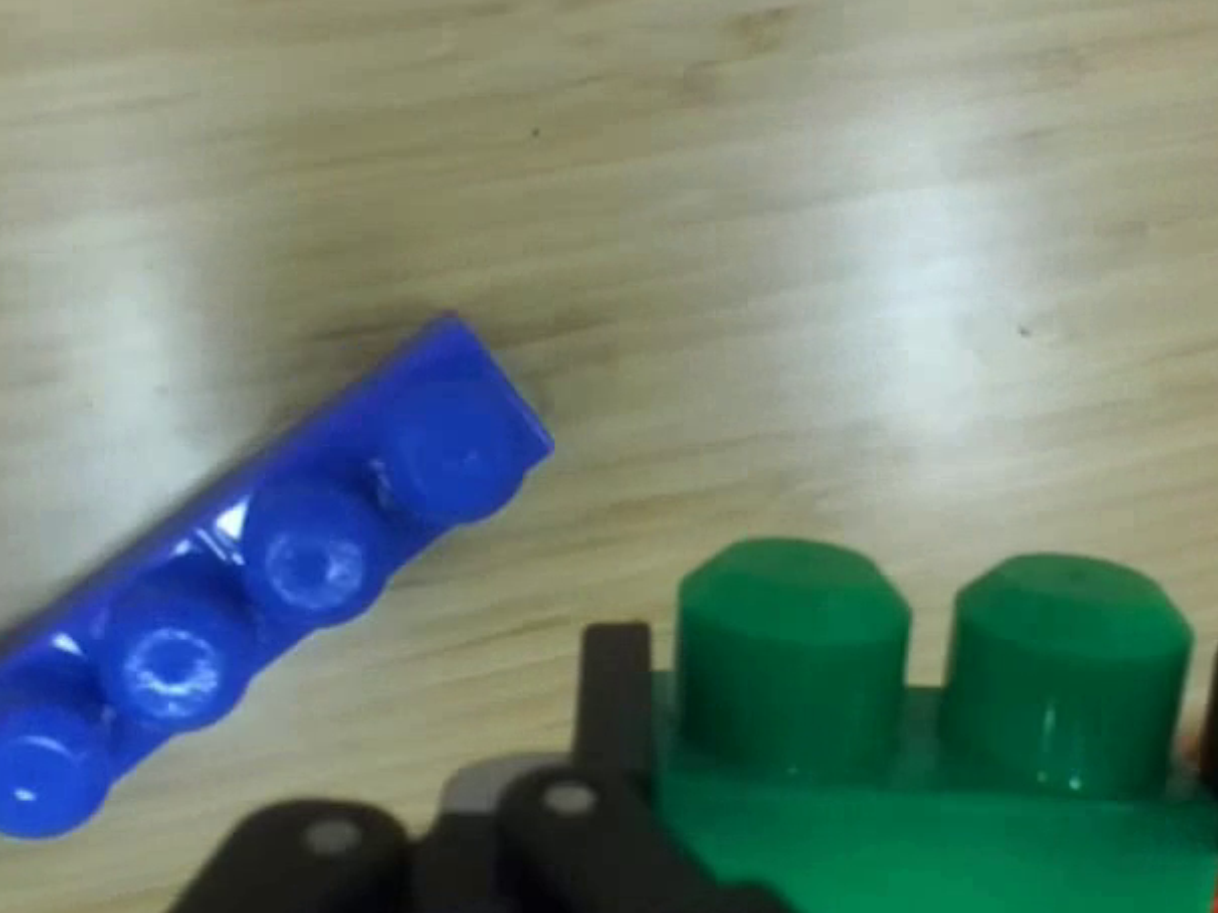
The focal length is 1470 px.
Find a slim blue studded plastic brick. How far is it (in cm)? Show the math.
Location: (125, 670)
Opposite edges: (176, 511), (282, 652)
Span in the image = sqrt((282 - 176)^2 + (652 - 511)^2) = 176 px
True span ≈ 3.4 cm
Depth = focal length * true span / span in the image = 1470 * 3.4 / 176 = 28.4 cm
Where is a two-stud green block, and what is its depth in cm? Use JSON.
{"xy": [965, 815], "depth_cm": 16.4}
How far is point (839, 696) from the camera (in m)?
0.165
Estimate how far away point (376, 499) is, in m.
0.279
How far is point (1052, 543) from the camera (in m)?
0.359
